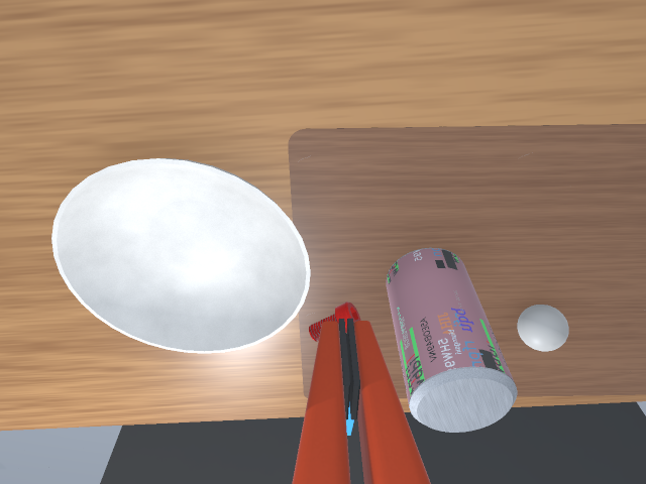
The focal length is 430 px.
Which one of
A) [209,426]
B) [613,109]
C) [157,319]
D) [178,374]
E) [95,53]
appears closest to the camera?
[95,53]

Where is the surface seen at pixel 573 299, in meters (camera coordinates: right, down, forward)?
(0.222, 0.051, 0.383)

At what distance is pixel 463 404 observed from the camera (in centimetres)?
26.4

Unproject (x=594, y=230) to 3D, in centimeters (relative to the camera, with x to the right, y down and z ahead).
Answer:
(21.1, -0.9, 33.7)

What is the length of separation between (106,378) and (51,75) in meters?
0.306

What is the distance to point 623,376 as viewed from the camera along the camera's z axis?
450 millimetres

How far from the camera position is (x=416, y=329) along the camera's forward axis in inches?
11.31

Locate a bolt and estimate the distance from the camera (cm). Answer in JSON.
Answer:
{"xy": [340, 313], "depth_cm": 36.5}

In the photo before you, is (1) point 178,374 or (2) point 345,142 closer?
(2) point 345,142

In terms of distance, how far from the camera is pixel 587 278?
36.8 centimetres

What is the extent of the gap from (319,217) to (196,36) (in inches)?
5.69

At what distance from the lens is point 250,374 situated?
17.38 inches

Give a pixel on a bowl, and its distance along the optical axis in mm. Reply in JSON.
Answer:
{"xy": [181, 255], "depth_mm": 343}

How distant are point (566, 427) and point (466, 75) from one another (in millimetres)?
814

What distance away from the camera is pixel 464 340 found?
0.266 meters

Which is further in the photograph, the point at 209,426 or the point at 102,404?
the point at 209,426

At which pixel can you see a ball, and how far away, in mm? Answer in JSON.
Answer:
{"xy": [543, 328], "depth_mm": 356}

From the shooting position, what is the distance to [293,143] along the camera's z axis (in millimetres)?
291

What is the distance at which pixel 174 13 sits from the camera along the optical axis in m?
0.244

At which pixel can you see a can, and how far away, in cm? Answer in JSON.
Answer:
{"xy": [446, 344], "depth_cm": 26.6}

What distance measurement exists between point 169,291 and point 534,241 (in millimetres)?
298
